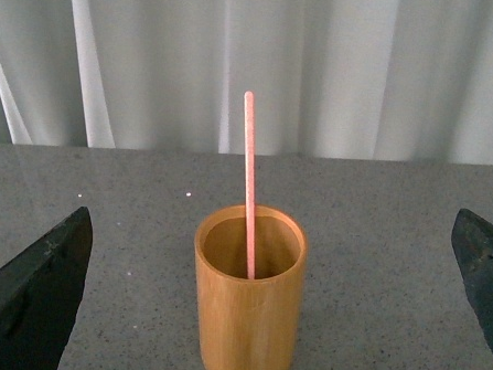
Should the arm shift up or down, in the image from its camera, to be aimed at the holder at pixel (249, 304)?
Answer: Down.
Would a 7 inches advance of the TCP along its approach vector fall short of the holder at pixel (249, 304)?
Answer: Nope.
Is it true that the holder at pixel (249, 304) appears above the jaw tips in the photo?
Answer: Nope.
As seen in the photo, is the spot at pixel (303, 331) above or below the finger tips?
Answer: Below.
